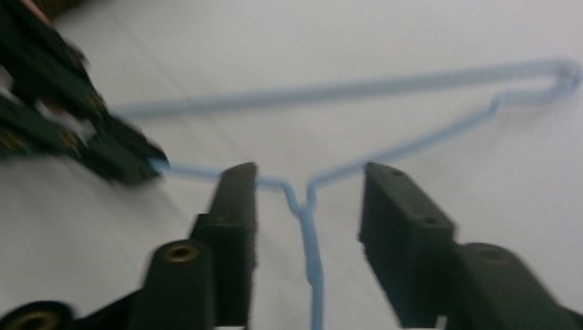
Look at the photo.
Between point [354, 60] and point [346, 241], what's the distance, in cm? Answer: 13.6 cm
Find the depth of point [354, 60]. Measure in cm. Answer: 27.6 cm
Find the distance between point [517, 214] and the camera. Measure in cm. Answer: 22.1 cm
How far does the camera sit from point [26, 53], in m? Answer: 0.166 m
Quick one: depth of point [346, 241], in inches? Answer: 8.4 in
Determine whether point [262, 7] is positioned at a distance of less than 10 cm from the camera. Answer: no
